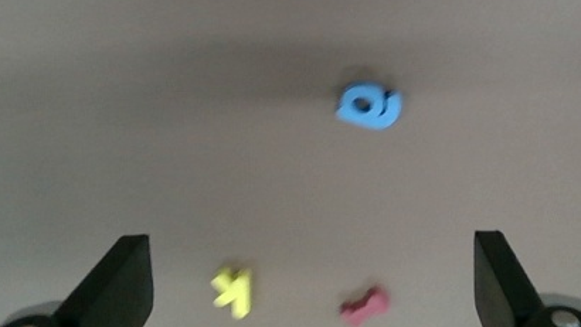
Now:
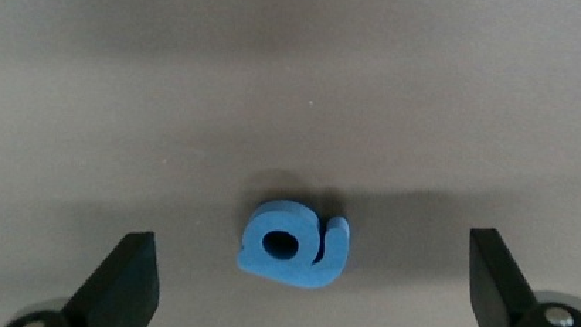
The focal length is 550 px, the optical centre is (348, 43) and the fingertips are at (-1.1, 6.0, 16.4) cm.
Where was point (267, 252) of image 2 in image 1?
[354, 109]
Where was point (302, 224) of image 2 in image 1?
[374, 93]
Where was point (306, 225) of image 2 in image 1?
[377, 94]
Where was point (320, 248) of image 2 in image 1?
[384, 107]
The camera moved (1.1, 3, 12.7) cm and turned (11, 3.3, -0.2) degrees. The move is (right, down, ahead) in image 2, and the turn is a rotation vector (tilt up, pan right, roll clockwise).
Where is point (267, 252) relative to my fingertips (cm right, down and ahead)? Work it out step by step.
Same point in image 1: (354, 109)
Lens distortion: small
Without the rotation = (354, 109) rotated by (-11, -3.3, 0.2) degrees = (321, 220)
Parallax in x = 321 - 267 = 54 px
Pixels from centre = 321 - 348 = -27 px
Depth = (focal length * move right - pixels from centre * move ahead) / parallax = (550 * 1.1 - (-27) * 12.7) / 54 = (605 - (-342.9)) / 54 = 947.9 / 54 = 17.6 cm
Right of the camera = (x - centre x) * depth / focal length = (267 - 348) * 17.6 / 550 = -2.6 cm
Down from the camera = (y - centre y) * depth / focal length = (252 - 43) * 17.6 / 550 = 6.7 cm
From the fingertips = (right, down, depth) - fingertips = (-2.6, 6.7, 17.6) - (-1.1, 6.0, 16.4) = (-1.5, 0.7, 1.2) cm
Is that point where the fingertips would close? maybe
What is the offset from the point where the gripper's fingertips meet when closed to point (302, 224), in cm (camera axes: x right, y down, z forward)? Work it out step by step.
Same point in image 1: (374, 93)
Lens distortion: small
Without the rotation = (374, 93) rotated by (-11, -3.3, 0.2) degrees = (342, 203)
Parallax in x = 342 - 302 = 40 px
Pixels from centre = 342 - 348 = -6 px
Depth = (focal length * move right - pixels from centre * move ahead) / parallax = (550 * 1.1 - (-6) * 12.7) / 40 = (605 - (-76.2)) / 40 = 681.2 / 40 = 17.0 cm
Right of the camera = (x - centre x) * depth / focal length = (302 - 348) * 17.0 / 550 = -1.4 cm
Down from the camera = (y - centre y) * depth / focal length = (224 - 43) * 17.0 / 550 = 5.6 cm
From the fingertips = (right, down, depth) - fingertips = (-1.4, 5.6, 17.0) - (-1.1, 6.0, 16.4) = (-0.3, -0.4, 0.6) cm
Is that point where the fingertips would close? maybe
